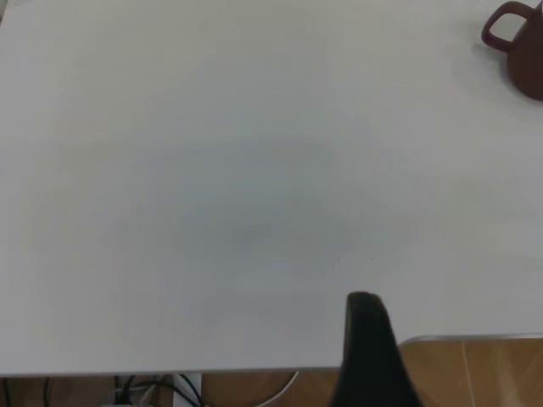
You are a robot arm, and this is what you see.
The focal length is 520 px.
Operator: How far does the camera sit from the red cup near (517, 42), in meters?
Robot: 0.562 meters
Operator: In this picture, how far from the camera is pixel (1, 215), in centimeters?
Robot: 51.2 centimeters
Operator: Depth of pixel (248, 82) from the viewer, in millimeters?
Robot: 582 millimeters
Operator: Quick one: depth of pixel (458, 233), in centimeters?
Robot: 50.6 centimeters
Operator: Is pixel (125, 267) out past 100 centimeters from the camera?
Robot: no
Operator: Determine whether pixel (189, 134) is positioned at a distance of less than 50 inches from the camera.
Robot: yes
